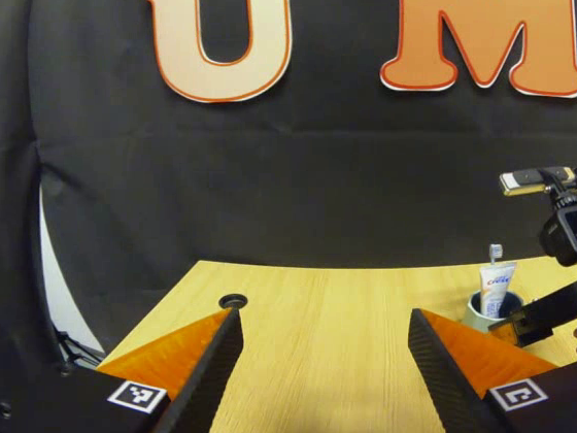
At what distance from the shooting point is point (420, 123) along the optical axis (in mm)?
494

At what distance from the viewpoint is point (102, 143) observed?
2.130 ft

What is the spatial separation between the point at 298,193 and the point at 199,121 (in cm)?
24.2

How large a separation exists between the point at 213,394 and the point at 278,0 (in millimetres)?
575

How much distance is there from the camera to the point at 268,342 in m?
0.49

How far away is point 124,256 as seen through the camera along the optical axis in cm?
81.7

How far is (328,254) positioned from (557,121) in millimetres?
547

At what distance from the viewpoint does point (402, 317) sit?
1.754 feet

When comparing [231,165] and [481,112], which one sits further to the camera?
[231,165]

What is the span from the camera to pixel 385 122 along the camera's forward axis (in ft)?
1.66

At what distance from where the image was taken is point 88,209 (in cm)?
76.4

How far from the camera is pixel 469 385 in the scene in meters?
0.08

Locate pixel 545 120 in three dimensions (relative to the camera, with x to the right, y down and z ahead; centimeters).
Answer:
(45.7, -17.8, 43.2)

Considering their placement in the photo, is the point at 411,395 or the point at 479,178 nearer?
the point at 411,395

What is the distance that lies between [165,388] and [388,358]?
0.43m

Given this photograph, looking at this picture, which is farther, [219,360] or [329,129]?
[329,129]

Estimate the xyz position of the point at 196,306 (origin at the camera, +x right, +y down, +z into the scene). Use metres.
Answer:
(-0.176, 0.198, 0.593)
